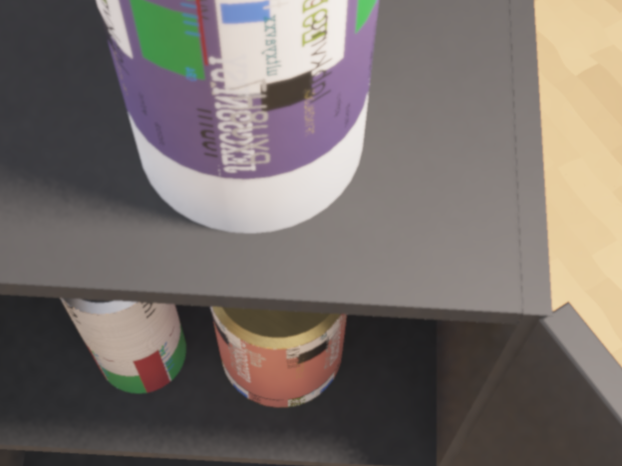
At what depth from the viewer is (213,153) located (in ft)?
1.023

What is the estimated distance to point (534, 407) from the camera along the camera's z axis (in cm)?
39.2

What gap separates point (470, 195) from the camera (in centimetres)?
36.9

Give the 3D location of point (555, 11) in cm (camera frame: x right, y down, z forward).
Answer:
(26.7, -24.2, 104.3)

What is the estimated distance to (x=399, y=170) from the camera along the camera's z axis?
374 mm

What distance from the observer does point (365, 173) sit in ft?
1.223

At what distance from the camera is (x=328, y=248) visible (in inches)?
14.09

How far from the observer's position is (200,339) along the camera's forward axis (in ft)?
1.962

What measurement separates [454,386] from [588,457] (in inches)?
5.76

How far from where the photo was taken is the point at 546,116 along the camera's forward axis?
0.981 m

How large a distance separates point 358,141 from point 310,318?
0.504ft

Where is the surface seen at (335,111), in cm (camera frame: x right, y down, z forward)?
(0.8, -3.9, 31.0)

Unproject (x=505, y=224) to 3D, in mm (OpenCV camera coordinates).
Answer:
(74, -3, 363)

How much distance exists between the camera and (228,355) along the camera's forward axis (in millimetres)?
531
